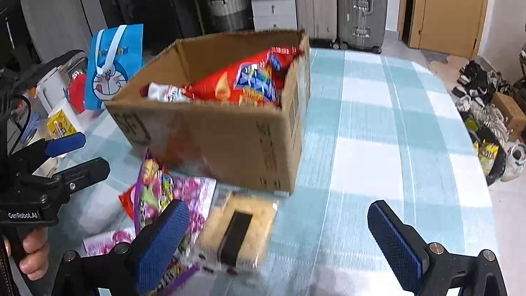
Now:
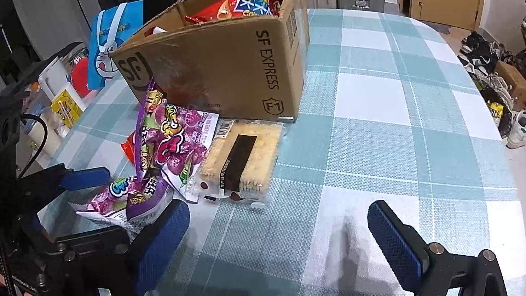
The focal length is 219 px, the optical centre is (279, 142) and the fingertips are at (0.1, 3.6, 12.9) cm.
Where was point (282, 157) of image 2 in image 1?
[276, 233]
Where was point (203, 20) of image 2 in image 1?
[201, 96]
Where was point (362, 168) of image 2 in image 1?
[351, 246]
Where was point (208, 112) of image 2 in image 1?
[206, 177]
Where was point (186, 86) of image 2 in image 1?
[183, 153]
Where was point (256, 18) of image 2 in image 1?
[257, 108]
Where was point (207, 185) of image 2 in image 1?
[204, 257]
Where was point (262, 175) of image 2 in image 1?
[256, 255]
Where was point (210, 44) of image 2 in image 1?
[208, 124]
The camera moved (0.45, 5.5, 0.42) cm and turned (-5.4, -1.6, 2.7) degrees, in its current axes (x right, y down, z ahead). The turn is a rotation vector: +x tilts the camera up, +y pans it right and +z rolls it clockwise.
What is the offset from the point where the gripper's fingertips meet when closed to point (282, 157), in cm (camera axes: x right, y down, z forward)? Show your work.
Match in image 1: (276, 233)
Lens distortion: too large to triangulate
Estimated depth ≈ 20.4 cm
Right of the camera = (x − centre x) × depth ÷ focal length = (282 − 279) × 20.4 ÷ 219 = 0.3 cm
Down from the camera = (y − centre y) × depth ÷ focal length = (157 − 142) × 20.4 ÷ 219 = 1.4 cm
Offset = (right, down, depth) − fingertips = (0.3, 1.4, 20.4) − (0.1, 3.6, 12.9) = (0.2, -2.2, 7.5) cm
If I closed now, would that point be between the fingertips? no
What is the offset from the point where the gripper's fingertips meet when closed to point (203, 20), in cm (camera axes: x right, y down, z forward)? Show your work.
Match in image 1: (201, 96)
Lens distortion: too large to triangulate
Estimated depth ≈ 15.9 cm
Right of the camera ≈ -6.5 cm
Down from the camera ≈ -10.6 cm
Offset = (right, down, depth) − fingertips = (-6.5, -10.6, 15.9) − (0.1, 3.6, 12.9) = (-6.6, -14.2, 3.0) cm
If I closed now, would that point be between the fingertips? no
